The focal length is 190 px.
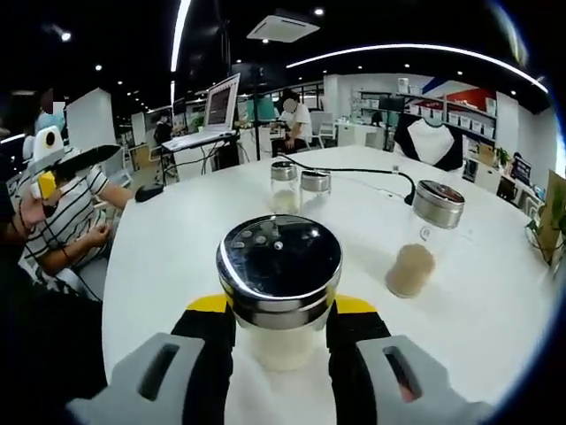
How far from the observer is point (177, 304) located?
17.2cm

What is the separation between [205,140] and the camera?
58.9 centimetres

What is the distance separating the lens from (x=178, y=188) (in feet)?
1.63

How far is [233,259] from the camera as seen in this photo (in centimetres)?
7.3

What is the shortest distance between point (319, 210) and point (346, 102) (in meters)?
6.35

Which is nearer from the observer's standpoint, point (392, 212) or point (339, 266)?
point (339, 266)

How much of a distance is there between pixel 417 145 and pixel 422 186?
1.05 m

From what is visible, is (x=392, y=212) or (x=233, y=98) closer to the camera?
(x=392, y=212)

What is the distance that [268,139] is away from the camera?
2.15 meters

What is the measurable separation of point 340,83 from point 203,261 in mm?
6749

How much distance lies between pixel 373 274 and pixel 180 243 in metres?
0.29

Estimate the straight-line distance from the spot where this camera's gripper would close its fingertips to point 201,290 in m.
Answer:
0.13

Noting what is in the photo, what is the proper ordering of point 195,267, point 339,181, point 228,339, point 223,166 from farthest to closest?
1. point 223,166
2. point 339,181
3. point 195,267
4. point 228,339

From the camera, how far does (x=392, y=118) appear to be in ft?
9.29

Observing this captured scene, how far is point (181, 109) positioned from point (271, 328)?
4.45 meters

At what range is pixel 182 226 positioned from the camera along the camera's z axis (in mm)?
315

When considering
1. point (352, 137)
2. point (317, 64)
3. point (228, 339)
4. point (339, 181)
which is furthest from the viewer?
point (317, 64)

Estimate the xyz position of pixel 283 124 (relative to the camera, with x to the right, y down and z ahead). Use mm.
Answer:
(26, -1145, 2258)

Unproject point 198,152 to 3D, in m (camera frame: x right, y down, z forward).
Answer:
(-0.938, -0.668, 1.888)

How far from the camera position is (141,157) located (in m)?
3.86

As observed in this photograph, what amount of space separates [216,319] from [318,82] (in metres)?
6.81

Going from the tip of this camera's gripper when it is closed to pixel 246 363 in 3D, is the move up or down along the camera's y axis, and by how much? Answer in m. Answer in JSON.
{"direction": "down", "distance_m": 0.076}

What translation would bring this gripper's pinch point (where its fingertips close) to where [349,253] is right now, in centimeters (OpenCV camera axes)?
(8.2, 0.2, 11.1)

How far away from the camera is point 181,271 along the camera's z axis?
0.22 meters

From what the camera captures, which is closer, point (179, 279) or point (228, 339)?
point (228, 339)

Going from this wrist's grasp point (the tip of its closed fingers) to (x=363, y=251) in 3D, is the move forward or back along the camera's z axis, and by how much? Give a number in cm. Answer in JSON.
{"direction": "forward", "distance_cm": 11.1}

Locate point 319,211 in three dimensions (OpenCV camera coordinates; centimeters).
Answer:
(5.6, -0.1, 27.2)
